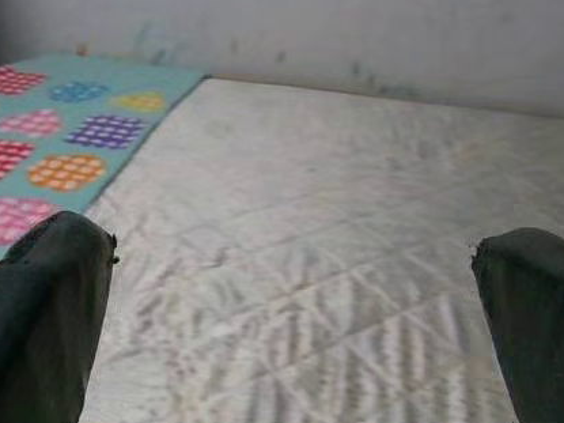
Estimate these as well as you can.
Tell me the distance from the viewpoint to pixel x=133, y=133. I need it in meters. 1.034 m
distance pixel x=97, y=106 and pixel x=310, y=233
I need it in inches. 23.2 in
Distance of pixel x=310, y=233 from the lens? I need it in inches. 31.2 in
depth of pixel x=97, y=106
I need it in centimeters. 112.2 cm
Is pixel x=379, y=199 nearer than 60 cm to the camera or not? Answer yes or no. no
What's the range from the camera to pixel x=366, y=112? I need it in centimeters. 121.7 cm
